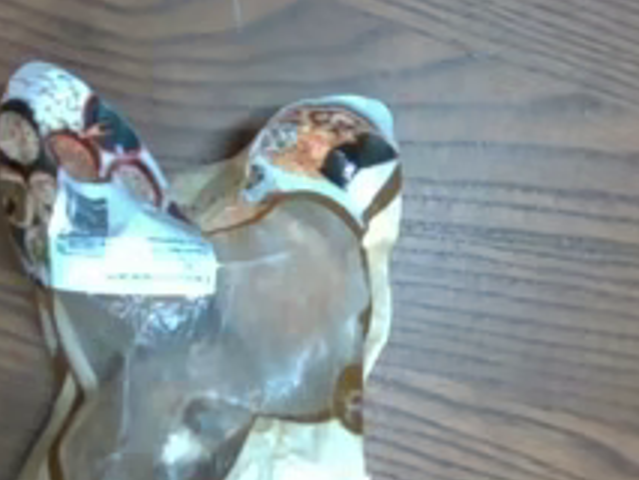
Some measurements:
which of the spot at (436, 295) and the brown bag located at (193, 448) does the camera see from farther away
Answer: I think the spot at (436, 295).
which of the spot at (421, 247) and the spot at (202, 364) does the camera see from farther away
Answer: I think the spot at (421, 247).
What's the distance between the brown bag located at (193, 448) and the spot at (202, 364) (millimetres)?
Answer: I'd say 27mm.
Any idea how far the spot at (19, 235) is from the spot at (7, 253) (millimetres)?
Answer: It comes to 33mm.
